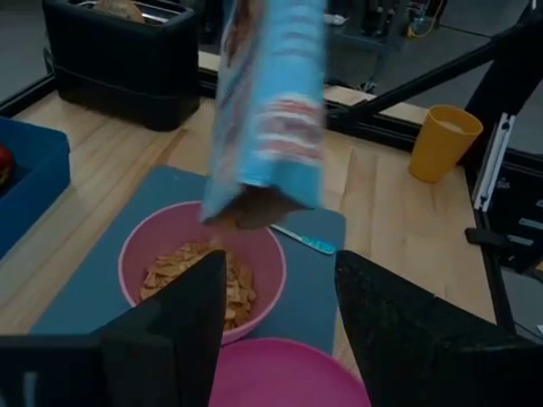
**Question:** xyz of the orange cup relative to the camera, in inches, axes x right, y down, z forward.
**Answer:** 11.2, -4.3, 20.6

